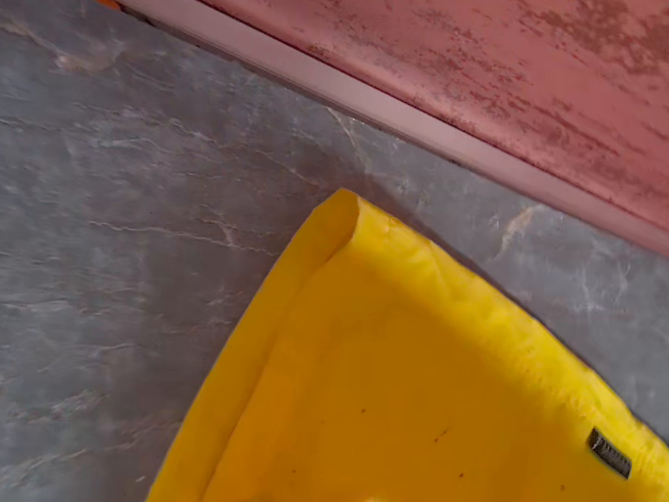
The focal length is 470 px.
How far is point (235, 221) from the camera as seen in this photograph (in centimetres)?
26.8

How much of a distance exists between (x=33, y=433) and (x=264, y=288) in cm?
12.6

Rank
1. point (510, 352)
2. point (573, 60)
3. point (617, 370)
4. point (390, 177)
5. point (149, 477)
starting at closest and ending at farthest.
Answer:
point (149, 477) < point (573, 60) < point (510, 352) < point (390, 177) < point (617, 370)

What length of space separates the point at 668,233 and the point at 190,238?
0.360 metres

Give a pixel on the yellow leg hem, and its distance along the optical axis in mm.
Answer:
(469, 395), 276 mm

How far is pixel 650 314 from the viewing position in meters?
0.355

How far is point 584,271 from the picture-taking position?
0.342 metres

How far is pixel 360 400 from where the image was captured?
0.859 ft

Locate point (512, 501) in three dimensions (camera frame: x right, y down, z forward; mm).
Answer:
(107, 141, 276)

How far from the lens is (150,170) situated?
10.17 inches

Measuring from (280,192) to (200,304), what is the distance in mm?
75

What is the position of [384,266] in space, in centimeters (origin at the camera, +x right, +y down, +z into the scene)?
(2.8, 0.9, 26.6)

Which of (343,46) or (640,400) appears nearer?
(343,46)

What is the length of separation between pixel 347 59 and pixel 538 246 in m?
0.175

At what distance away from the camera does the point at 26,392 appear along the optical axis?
22.2 centimetres

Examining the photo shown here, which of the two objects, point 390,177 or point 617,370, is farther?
point 617,370

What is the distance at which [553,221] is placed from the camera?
1.114 feet

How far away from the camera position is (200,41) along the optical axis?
282 mm
